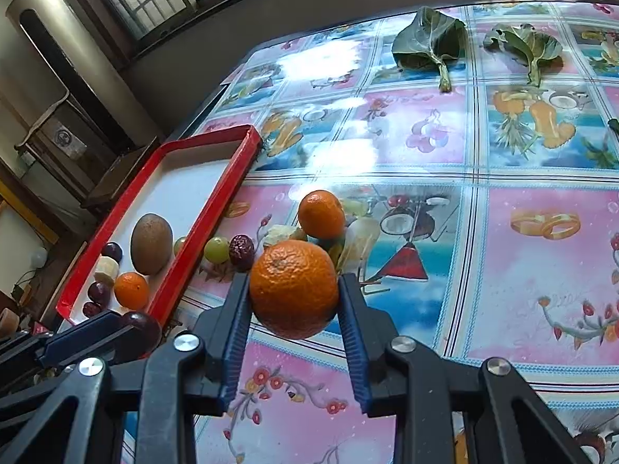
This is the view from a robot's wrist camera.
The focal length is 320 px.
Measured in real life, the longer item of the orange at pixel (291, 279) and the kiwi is the kiwi.
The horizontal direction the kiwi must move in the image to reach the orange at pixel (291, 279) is right.
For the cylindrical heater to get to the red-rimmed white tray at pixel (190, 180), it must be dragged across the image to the right.
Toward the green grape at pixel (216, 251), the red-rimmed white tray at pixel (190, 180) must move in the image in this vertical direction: down.
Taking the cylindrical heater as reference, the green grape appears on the right side in the photo.
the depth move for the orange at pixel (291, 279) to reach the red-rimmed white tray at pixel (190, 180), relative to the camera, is farther
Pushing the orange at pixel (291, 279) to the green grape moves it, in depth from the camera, farther
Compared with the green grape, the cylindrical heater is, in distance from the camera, farther.
